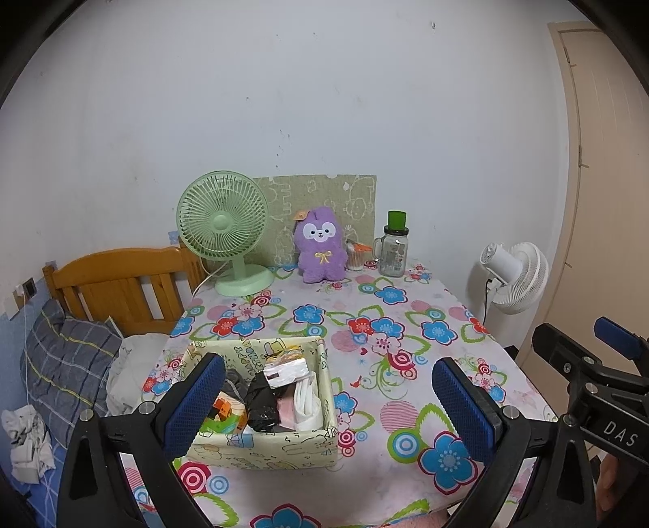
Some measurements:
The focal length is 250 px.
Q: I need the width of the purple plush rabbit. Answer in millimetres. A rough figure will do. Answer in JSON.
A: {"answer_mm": 128}
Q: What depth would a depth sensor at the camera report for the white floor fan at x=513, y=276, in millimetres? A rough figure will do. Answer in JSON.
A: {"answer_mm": 717}
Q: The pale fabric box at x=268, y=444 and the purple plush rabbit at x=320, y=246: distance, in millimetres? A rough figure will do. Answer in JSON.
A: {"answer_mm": 540}
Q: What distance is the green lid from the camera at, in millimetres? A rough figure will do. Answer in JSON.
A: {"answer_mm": 650}
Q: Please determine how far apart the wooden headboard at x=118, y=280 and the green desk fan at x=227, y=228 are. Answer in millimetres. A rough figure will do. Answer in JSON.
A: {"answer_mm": 609}
